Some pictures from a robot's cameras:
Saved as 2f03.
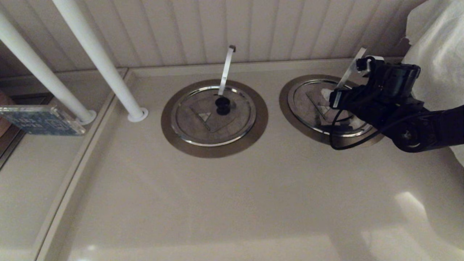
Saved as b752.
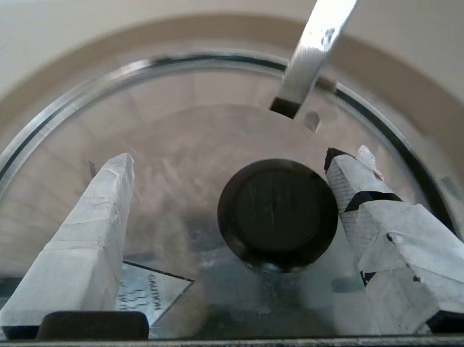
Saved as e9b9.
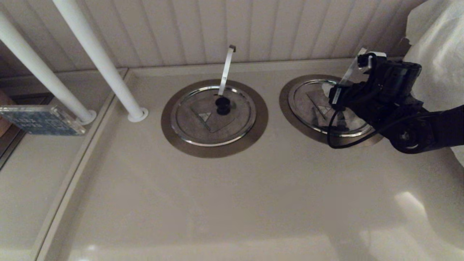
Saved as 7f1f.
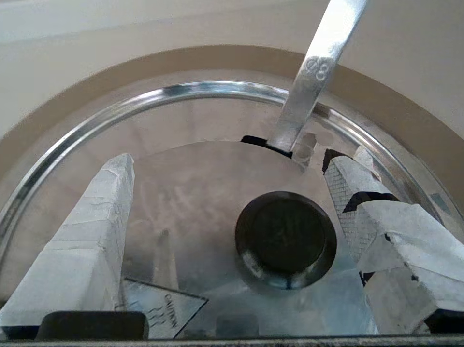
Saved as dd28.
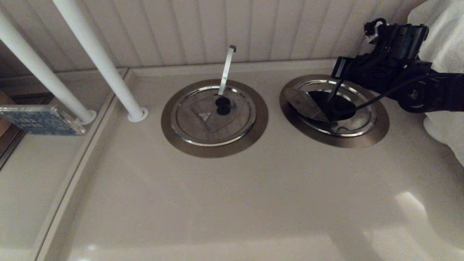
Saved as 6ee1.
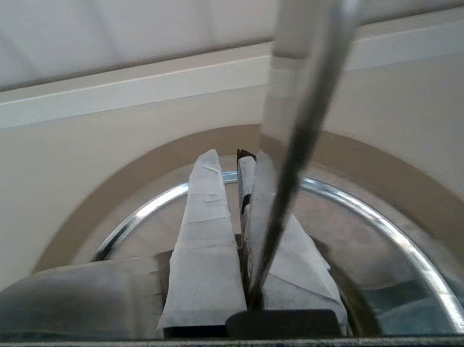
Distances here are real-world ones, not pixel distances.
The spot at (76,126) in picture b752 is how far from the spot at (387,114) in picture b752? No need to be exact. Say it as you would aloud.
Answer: seven inches
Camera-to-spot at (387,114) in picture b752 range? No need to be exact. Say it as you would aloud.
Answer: seven inches
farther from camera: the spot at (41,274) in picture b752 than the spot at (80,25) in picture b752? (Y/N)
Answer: N
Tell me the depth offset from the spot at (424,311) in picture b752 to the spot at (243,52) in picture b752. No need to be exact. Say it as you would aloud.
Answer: five inches
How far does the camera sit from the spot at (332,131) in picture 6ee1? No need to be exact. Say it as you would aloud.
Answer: nine inches
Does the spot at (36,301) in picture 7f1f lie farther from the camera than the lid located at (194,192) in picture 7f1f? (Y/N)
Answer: N
